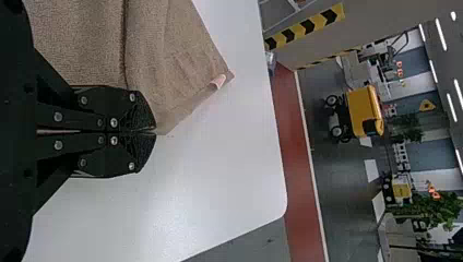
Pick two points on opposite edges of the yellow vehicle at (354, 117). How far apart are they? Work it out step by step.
Physical span ~ 72.2 cm
Opposite edges: (349, 91), (359, 136)
Span in pixels = sqrt((359 - 349)**2 + (136 - 91)**2) = 46 px
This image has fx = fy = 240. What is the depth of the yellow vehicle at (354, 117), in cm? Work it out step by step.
Depth = focal length * physical span / span in pixels = 240 * 72.2 / 46 = 376.7 cm
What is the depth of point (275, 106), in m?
2.459
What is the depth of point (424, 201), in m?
7.303
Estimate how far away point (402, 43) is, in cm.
1090.0
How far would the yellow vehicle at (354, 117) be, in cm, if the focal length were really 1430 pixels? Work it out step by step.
Depth = focal length * physical span / span in pixels = 1430 * 72.2 / 46 = 2244.5 cm
